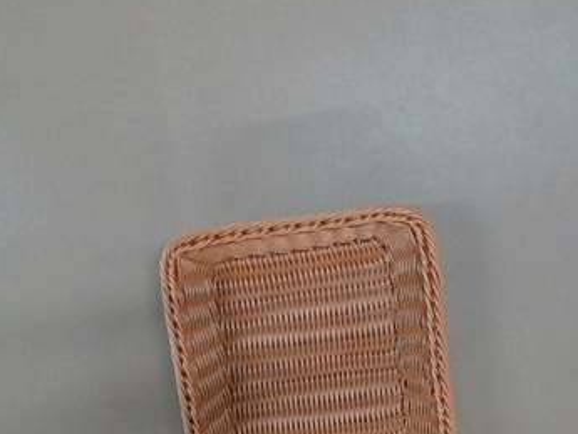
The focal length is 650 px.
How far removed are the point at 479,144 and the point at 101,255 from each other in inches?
14.85

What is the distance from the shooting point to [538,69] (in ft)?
1.97

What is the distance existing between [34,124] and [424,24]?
37.8 cm

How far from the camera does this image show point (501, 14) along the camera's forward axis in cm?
60.0

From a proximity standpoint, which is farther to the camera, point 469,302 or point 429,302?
point 469,302

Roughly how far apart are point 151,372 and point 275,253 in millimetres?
174

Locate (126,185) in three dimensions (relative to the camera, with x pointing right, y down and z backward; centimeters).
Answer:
(-15.5, -2.9, -63.3)

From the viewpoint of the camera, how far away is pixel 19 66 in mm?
634

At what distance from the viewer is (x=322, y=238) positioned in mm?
607

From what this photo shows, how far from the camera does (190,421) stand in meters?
0.58

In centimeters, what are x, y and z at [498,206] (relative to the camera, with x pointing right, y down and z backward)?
(19.9, -0.9, -60.9)

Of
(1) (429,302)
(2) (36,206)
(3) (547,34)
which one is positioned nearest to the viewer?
(1) (429,302)

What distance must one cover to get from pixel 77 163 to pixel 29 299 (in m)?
0.14

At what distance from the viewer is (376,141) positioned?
61.4 cm

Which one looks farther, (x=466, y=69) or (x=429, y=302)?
(x=466, y=69)

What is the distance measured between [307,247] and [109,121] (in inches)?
8.71

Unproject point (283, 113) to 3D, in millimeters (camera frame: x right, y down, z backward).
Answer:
(-4, -96, -619)

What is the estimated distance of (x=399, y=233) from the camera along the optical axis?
0.58 m

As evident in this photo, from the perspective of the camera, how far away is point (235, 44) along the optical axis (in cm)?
61.8

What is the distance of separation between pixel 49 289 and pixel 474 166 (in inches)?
16.87

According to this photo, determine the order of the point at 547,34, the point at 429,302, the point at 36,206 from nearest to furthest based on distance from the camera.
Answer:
1. the point at 429,302
2. the point at 547,34
3. the point at 36,206

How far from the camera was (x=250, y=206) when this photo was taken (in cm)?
62.6
